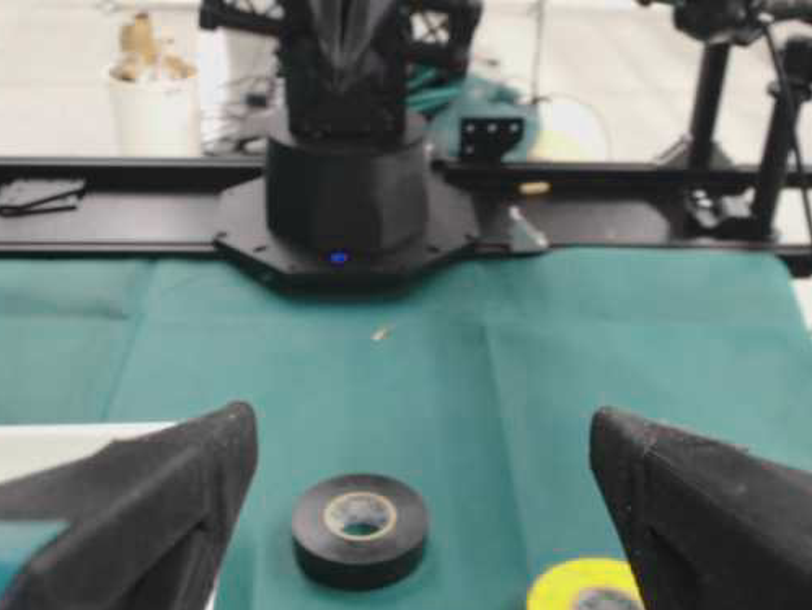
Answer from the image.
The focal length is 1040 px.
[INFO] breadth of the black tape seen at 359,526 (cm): 6.7
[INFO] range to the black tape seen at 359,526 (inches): 21.7
